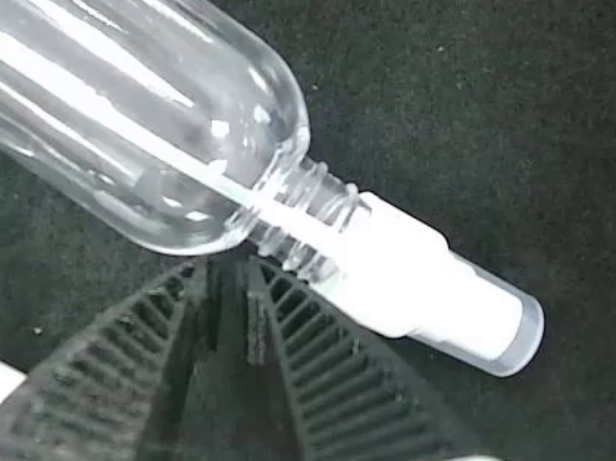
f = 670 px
1. depth from camera for point (96, 72)
Report lengths in centimeters.
12.9 cm
2. What's the spatial distance between point (482, 223) and point (280, 96)? Report lengths in centimeters.
5.2 cm
3. Estimate how far from the lens point (494, 43) is. Report lengths in centimeters.
14.4 cm
4. What distance separates point (482, 223) from the camera? Report lengths in centimeters.
14.8 cm
